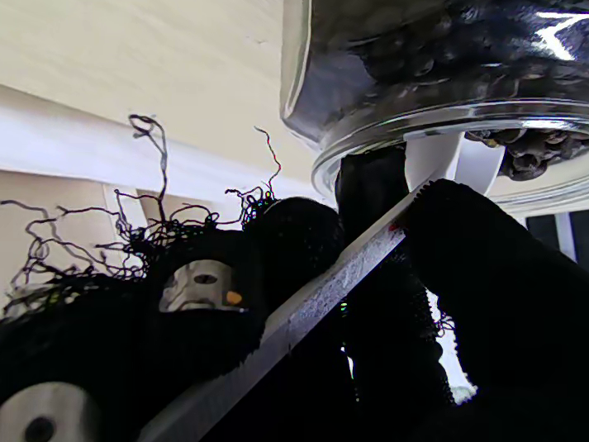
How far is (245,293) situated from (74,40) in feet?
1.01

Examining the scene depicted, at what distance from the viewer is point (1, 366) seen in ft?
0.19

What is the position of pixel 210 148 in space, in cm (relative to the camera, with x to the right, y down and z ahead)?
(-9.3, -8.1, 49.8)

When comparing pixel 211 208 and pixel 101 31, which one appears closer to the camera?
pixel 101 31

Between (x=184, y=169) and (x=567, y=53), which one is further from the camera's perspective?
(x=184, y=169)

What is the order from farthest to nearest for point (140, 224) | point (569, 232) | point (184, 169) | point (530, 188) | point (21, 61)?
point (569, 232), point (184, 169), point (140, 224), point (21, 61), point (530, 188)

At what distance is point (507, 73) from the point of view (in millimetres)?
100

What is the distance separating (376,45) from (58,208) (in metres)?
0.36

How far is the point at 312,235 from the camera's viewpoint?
0.09 meters

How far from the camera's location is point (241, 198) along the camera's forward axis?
0.53m

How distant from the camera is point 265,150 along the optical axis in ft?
1.66

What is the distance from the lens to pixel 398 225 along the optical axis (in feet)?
0.34

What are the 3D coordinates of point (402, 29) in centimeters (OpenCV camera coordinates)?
(2.5, -4.4, 10.0)

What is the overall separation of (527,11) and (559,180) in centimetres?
7.6

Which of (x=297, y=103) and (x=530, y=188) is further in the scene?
(x=530, y=188)

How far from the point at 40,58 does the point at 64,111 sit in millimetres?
80

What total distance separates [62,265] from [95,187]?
0.08m

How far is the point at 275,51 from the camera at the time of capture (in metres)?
0.31

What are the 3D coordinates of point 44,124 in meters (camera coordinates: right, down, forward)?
(-0.216, -0.084, 0.386)

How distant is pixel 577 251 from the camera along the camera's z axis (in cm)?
243.2

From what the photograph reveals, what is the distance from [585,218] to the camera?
2356 mm

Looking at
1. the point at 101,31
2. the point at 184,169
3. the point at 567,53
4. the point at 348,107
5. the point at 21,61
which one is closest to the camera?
the point at 567,53

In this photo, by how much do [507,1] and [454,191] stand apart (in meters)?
0.04
